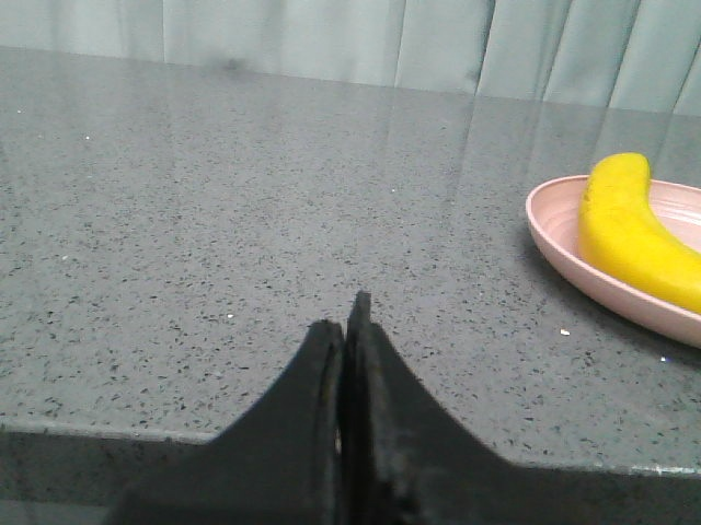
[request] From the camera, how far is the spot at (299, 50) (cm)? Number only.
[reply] 72.8
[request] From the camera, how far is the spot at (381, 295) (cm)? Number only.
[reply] 27.3
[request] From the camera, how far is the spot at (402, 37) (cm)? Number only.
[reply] 71.8
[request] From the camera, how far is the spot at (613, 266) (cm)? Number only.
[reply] 26.5
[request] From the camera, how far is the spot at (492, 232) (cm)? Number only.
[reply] 35.3
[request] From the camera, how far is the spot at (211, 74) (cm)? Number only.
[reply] 70.5
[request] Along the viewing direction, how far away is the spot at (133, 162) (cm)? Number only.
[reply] 40.5
